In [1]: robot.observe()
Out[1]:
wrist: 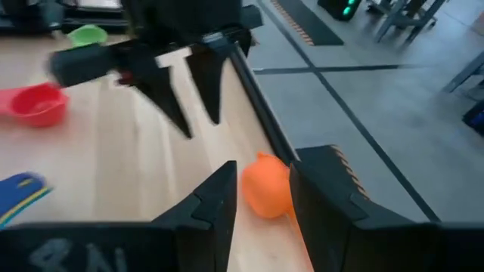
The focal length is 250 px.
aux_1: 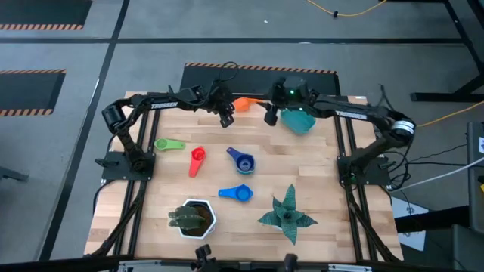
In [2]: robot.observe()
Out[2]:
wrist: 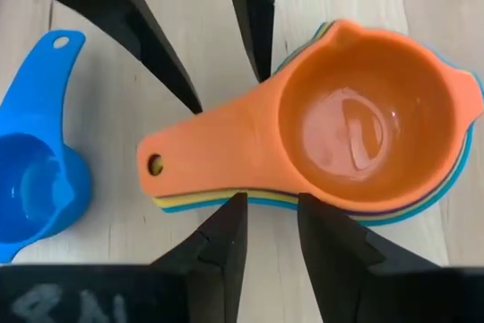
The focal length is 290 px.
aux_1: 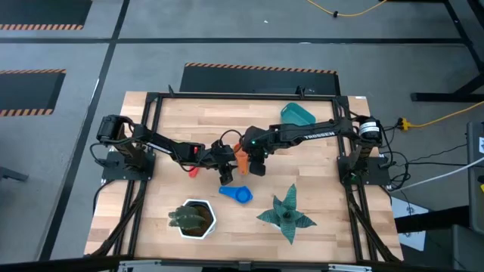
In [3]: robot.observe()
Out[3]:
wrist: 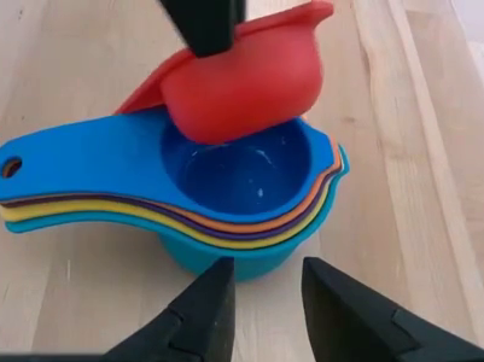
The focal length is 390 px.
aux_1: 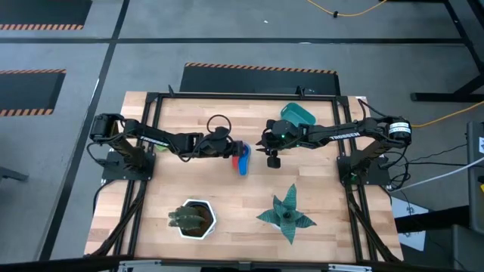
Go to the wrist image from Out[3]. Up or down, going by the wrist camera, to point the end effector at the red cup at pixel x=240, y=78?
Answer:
Up
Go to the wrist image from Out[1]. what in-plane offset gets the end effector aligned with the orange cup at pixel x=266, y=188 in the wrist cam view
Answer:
17 millimeters right, then 94 millimeters down
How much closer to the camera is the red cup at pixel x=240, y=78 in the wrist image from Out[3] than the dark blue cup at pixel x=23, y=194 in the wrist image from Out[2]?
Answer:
55 millimeters
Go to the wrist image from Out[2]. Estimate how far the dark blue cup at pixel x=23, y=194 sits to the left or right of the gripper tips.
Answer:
152 millimeters left
